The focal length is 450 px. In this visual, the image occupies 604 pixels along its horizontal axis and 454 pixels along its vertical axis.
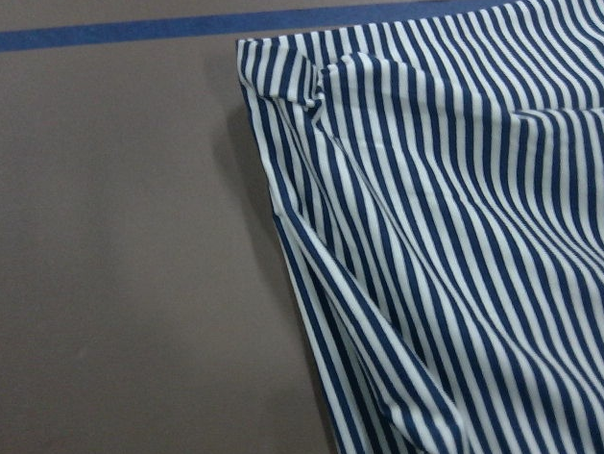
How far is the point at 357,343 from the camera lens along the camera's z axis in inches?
6.31

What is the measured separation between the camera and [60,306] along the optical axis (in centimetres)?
17.3

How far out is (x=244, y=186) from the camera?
0.185m

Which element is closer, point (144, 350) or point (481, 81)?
point (144, 350)

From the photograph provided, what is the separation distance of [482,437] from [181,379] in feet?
0.368

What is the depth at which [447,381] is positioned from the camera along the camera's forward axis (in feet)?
0.532

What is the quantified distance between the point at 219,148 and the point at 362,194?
65mm

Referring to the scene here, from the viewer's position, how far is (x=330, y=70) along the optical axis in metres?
0.182

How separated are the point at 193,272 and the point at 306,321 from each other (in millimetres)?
49

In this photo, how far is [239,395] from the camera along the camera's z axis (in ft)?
0.549

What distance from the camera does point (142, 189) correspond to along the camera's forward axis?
0.603 ft

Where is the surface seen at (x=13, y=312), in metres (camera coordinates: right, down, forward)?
(-0.111, 0.033, 0.172)

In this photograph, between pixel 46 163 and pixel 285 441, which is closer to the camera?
pixel 285 441

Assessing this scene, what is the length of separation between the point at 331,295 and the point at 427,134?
79 mm

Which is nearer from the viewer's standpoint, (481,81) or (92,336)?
(92,336)

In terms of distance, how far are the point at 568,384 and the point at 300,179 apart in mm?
123

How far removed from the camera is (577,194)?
183 mm

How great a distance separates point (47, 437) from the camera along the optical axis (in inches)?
6.40

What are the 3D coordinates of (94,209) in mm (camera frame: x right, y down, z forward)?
(-84, -7, 181)

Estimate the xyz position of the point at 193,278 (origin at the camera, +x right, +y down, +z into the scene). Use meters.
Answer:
(-0.043, 0.020, 0.176)

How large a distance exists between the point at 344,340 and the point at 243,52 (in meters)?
0.121
